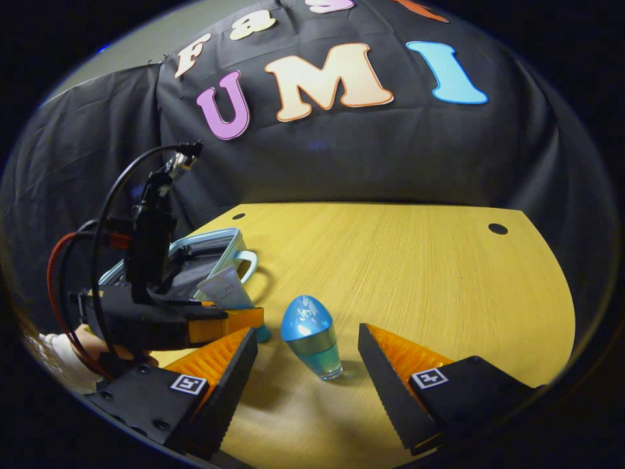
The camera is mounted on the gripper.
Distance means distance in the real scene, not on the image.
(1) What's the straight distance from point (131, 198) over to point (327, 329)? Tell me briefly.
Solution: Estimated: 125.2 cm.
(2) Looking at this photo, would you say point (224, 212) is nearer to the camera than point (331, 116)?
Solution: Nope.
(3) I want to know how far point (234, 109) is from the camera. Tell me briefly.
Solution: 63.1 cm.
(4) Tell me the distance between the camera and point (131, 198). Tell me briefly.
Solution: 81.8 cm from the camera.
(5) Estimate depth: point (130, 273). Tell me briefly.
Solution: Looks like 13.4 cm.
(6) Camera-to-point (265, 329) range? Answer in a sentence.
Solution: It's 26.4 cm away.
